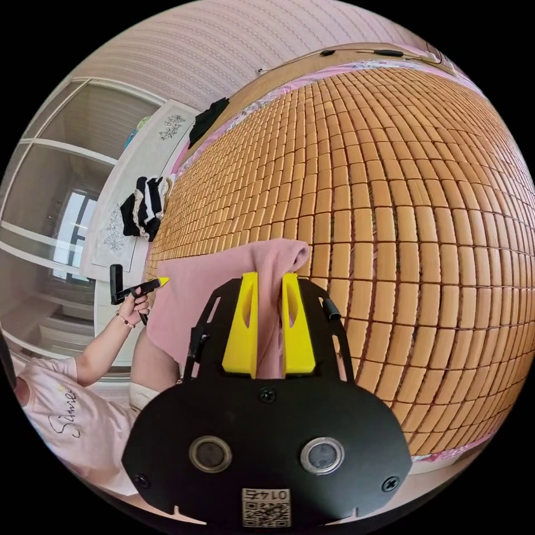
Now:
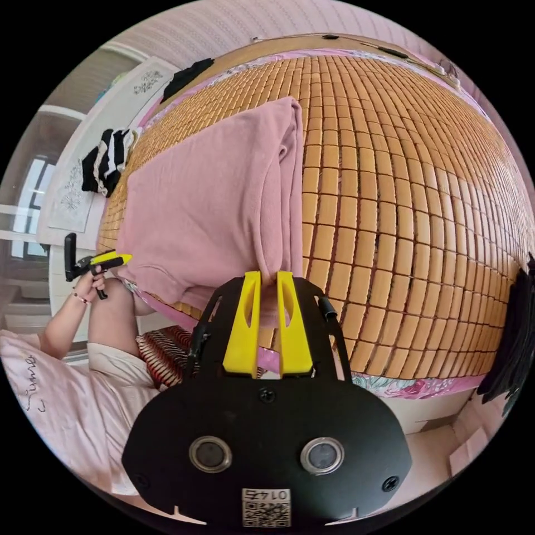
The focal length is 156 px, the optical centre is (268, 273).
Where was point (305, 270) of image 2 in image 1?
hidden
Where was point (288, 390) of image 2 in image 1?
on the gripper
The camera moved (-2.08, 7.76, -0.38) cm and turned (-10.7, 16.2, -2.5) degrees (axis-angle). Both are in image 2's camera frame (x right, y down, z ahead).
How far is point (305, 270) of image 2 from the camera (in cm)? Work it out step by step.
Same point in image 1: hidden, so can't triangulate
Estimated depth: about 18.0 cm
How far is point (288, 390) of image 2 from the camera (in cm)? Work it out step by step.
Same point in image 1: it moves with the camera, so can't triangulate
Estimated depth: about 4.5 cm
